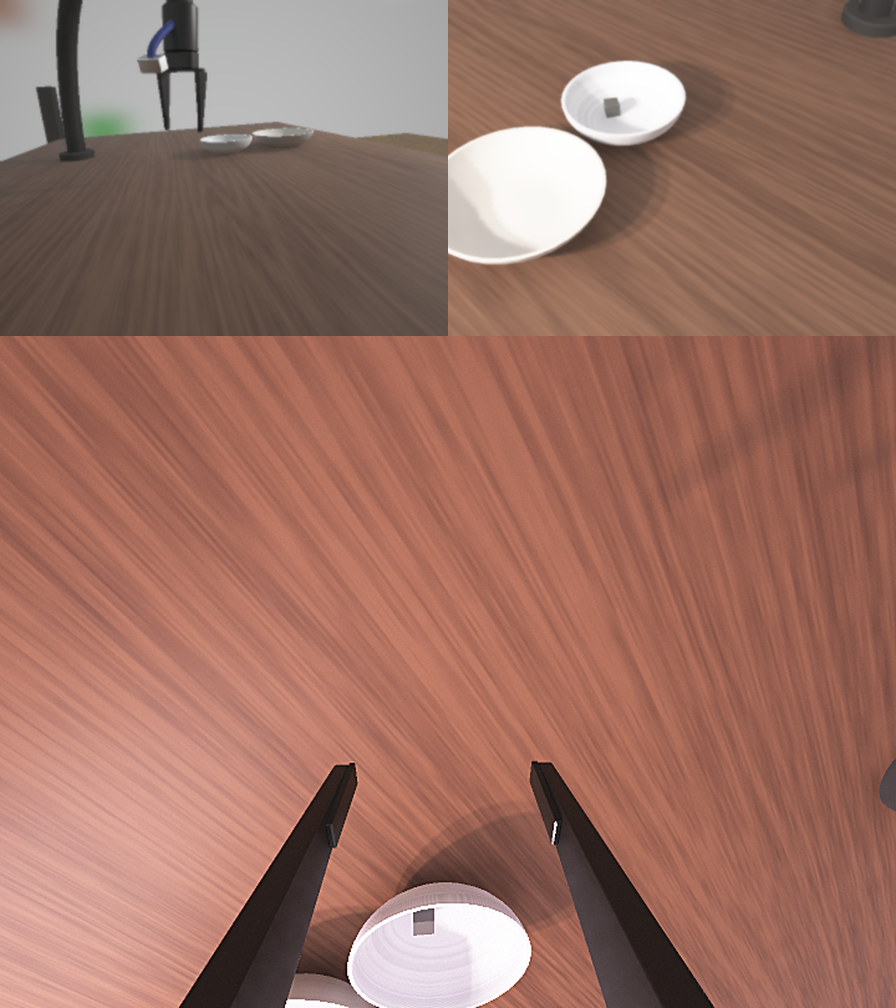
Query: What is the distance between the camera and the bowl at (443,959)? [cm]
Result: 29.6
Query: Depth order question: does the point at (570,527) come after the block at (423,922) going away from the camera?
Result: no
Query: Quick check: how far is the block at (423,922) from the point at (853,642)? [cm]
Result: 35.6
